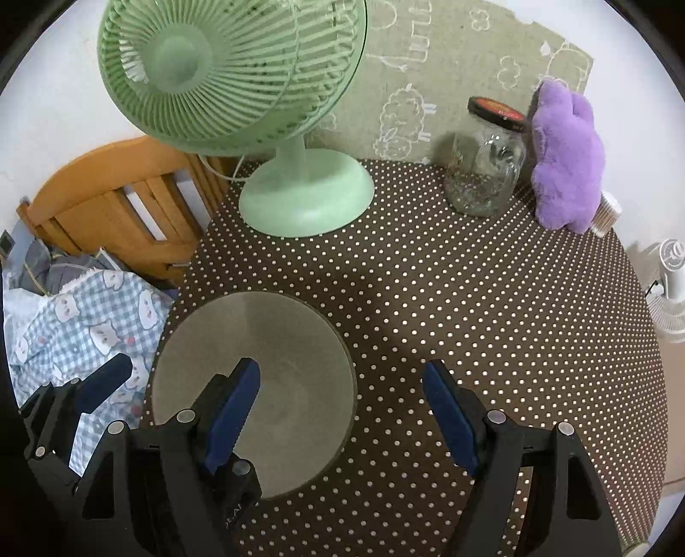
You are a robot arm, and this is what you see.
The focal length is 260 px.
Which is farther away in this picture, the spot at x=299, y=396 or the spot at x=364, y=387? the spot at x=364, y=387
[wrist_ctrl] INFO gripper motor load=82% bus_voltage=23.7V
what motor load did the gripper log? The gripper motor load was 82%.
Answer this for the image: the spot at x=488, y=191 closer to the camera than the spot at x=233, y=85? no
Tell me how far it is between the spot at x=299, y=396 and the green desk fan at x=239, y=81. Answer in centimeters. 18.1 cm
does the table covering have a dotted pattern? yes, white dots
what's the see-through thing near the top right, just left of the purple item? It's a glass jar with a dark lid.
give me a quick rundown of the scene The gripper is over a table with a dark, white-dotted cover, and a round greyish disc lies on the left side of it. A green fan, a glass jar and a fuzzy purple item stand toward the back. Off to the left there's a wooden chair or bed frame with blue checked fabric next to it.
